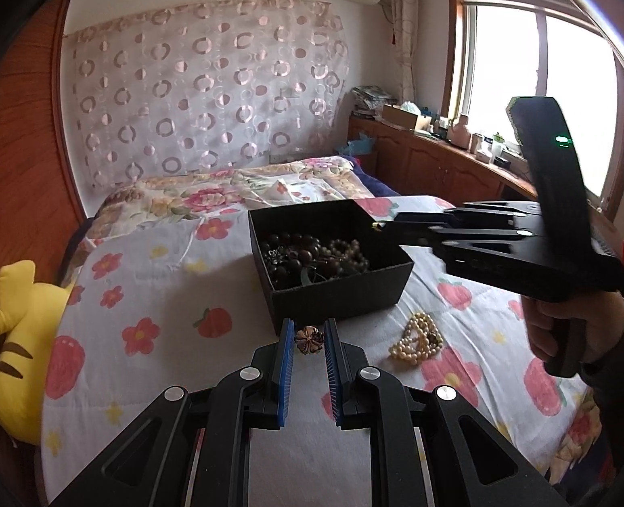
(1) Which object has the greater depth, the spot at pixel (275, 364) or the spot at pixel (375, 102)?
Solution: spot at pixel (375, 102)
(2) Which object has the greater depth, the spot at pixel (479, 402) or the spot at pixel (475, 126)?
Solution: spot at pixel (475, 126)
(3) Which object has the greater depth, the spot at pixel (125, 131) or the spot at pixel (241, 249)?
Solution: spot at pixel (125, 131)
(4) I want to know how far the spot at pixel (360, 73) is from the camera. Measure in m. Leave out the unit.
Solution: 1.81
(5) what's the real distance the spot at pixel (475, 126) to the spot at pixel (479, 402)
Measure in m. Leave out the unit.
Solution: 1.85
